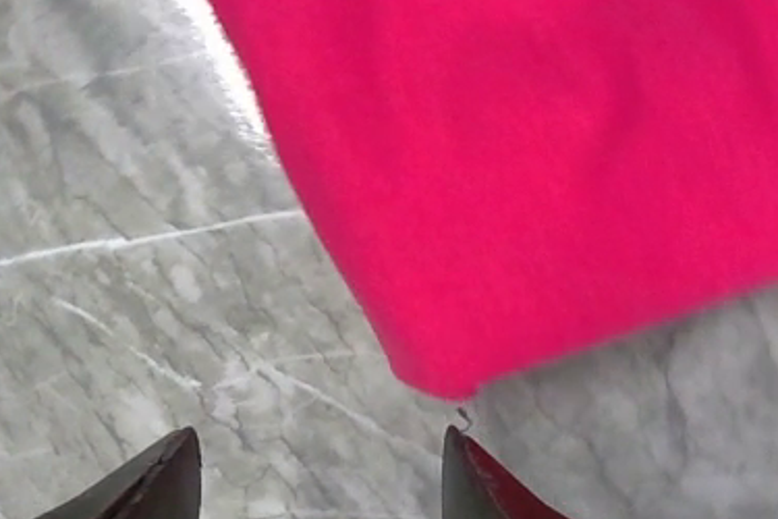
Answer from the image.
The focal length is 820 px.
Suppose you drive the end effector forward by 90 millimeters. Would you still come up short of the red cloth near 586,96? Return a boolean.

false

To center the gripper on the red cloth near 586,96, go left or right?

From what I can see, right.

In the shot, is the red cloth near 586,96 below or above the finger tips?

The red cloth near 586,96 appears above the finger tips in the shot.

